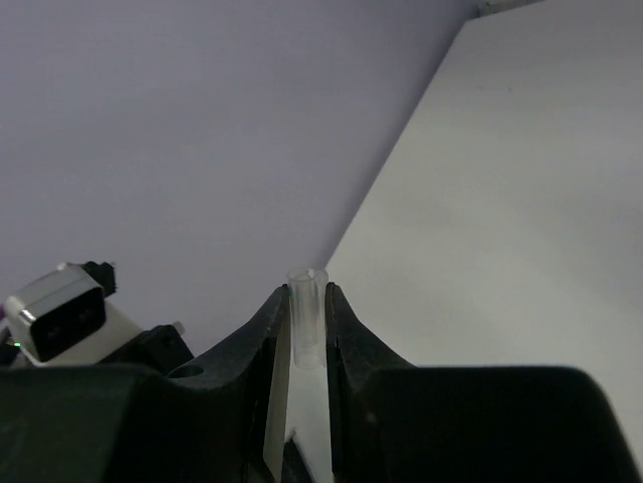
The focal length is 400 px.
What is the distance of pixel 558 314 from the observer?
1.138 feet

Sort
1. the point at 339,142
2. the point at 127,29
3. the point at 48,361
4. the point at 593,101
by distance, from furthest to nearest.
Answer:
the point at 339,142
the point at 127,29
the point at 593,101
the point at 48,361

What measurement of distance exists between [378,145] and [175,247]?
0.378 metres

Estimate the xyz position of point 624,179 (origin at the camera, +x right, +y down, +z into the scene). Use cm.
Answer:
(26.9, -5.8, 35.0)

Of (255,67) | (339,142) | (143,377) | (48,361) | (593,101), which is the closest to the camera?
(143,377)

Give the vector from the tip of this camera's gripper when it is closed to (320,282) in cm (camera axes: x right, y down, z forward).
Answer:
(0.4, -0.5, 0.1)

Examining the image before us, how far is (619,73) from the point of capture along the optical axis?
39.8 cm

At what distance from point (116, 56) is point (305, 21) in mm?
268

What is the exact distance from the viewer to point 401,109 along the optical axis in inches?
27.06

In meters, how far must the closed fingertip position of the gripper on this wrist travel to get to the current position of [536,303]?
0.300

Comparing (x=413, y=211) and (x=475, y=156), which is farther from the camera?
(x=413, y=211)

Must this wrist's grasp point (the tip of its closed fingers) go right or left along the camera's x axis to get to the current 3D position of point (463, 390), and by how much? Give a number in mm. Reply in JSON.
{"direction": "right", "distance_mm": 17}

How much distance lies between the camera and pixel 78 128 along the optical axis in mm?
516

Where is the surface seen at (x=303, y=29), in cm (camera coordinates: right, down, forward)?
(-2.9, -31.9, 58.6)

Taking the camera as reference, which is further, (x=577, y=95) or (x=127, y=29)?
(x=127, y=29)

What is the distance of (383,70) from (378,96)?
0.040 meters

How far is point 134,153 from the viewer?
1.808 feet

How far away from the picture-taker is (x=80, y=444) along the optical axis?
0.030 metres

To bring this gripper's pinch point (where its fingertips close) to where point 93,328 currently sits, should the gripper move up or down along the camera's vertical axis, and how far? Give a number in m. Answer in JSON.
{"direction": "down", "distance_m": 0.031}

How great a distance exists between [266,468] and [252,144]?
57.7 centimetres

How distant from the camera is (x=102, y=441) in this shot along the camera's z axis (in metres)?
0.030

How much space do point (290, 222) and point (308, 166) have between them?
99 millimetres

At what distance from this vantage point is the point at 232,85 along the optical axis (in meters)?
0.573

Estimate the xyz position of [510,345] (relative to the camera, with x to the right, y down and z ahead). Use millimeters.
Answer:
(175, 95, 369)

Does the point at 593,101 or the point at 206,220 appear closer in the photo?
the point at 593,101

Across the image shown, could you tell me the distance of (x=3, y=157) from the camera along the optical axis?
0.489m

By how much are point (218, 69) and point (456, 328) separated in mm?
465
